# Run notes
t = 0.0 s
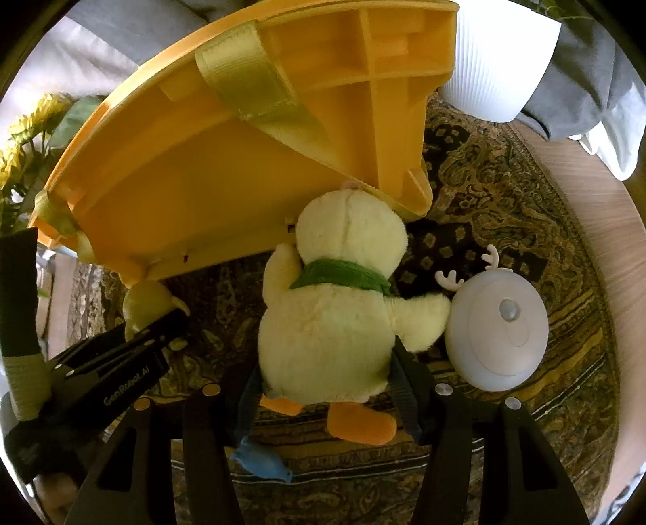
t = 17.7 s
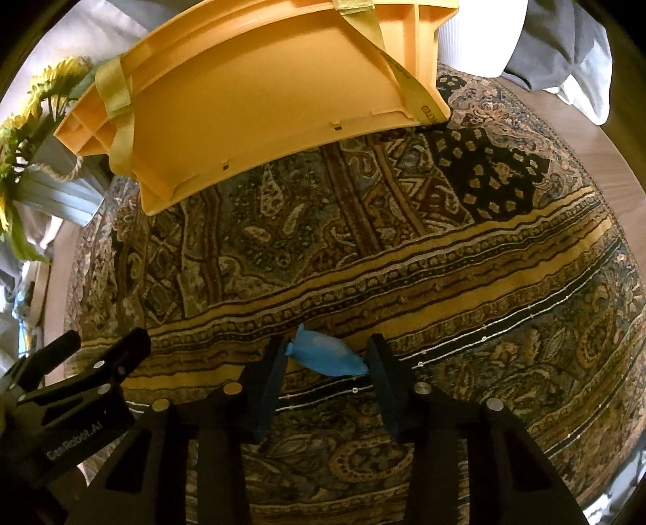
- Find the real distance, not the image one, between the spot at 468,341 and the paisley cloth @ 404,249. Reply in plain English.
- Straight line: 0.064 m.
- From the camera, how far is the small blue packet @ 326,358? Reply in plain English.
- 0.114 m from the camera.
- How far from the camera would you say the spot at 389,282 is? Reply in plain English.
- I'd estimate 0.133 m.
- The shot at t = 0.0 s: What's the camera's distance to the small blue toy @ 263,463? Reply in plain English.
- I'd say 0.127 m.
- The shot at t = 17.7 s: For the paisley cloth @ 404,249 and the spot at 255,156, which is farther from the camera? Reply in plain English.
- That would be the spot at 255,156.
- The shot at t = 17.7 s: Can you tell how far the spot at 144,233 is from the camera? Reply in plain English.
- Around 0.200 m.
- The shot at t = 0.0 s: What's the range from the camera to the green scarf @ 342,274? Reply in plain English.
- Depth: 0.104 m.
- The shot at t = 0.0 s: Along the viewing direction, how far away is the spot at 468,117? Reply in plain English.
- I'd estimate 0.165 m.
